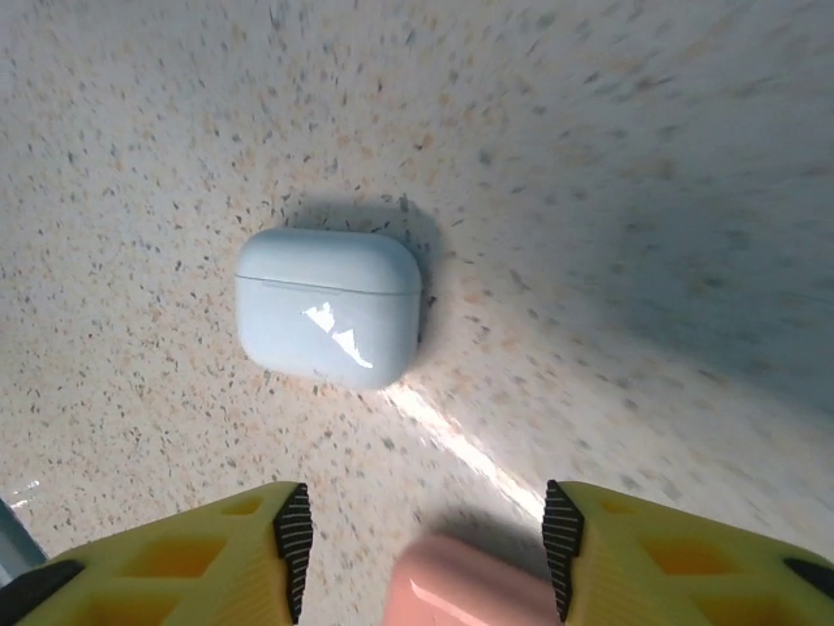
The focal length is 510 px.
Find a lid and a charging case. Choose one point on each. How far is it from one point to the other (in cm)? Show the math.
Lid: pixel (352, 261), depth ≈ 13.5 cm
Charging case: pixel (329, 300), depth ≈ 13.8 cm
Offset across the image ≈ 1.2 cm
Depth offset = 13.8 - 13.5 = 0.3 cm
Total distance = sqrt(offset across the image^2 + depth offset^2) = sqrt(1.2^2 + 0.3^2) = 1.2 cm
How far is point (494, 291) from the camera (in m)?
0.140
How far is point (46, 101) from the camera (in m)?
0.210
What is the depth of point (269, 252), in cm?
14.6
